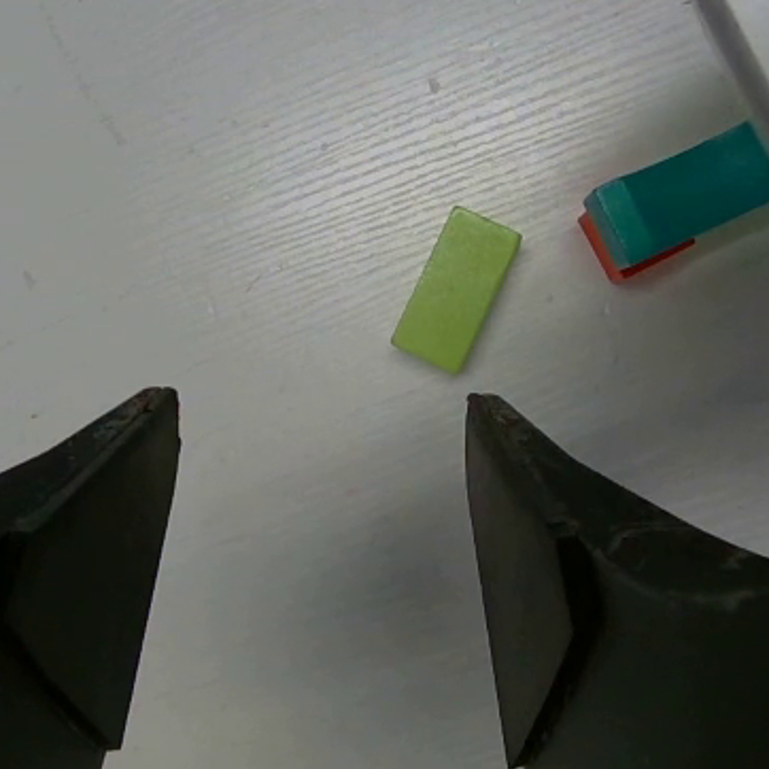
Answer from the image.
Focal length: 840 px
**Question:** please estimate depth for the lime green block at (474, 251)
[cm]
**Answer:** 26.8 centimetres

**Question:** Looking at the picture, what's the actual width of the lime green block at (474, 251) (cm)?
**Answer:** 2.3 centimetres

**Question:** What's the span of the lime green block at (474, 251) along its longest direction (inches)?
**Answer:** 1.9 inches

